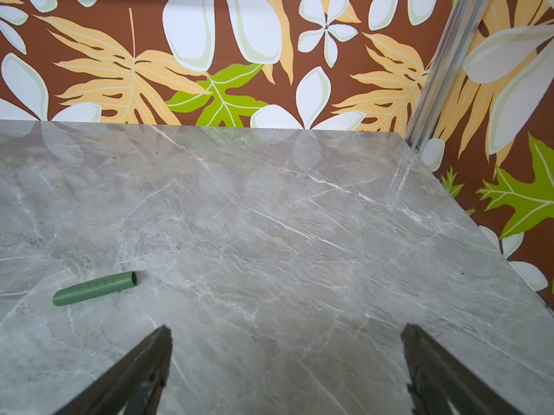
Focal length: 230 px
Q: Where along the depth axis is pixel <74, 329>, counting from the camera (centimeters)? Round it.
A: Roughly 19 cm from the viewpoint.
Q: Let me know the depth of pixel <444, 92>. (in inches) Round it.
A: That's 16 in.
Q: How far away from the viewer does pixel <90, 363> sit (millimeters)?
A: Depth: 172 mm.
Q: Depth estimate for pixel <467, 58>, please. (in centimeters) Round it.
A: Around 37 cm.
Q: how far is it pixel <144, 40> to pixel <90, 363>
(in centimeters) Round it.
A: Just about 42 cm.
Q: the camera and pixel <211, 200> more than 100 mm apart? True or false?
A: True
